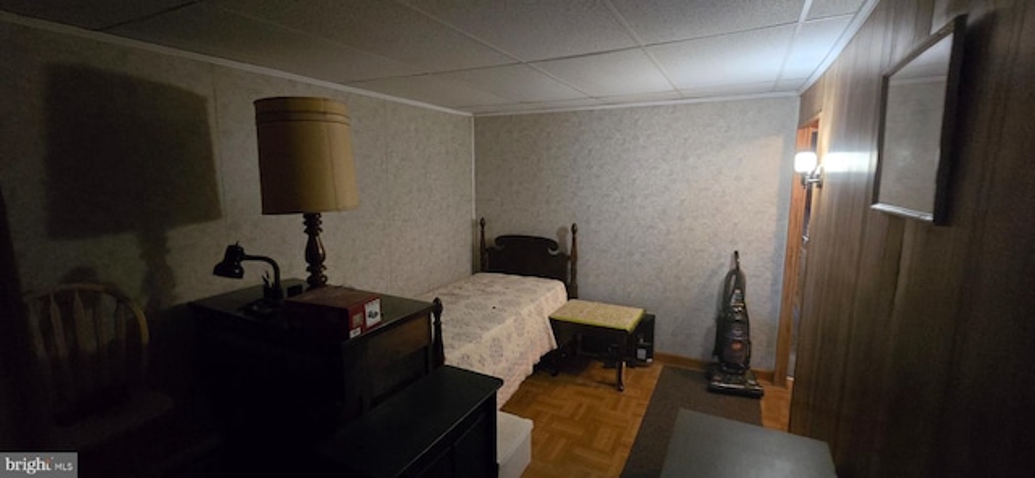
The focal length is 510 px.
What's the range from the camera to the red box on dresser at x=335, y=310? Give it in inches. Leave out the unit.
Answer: 74.3
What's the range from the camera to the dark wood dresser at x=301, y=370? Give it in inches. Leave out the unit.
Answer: 79.1
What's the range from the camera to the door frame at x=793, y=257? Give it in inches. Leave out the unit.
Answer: 145.2
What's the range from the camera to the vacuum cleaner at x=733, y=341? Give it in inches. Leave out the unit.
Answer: 144.9
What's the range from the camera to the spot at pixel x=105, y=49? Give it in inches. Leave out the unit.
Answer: 87.9
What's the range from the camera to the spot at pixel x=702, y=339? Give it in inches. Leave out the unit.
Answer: 160.5
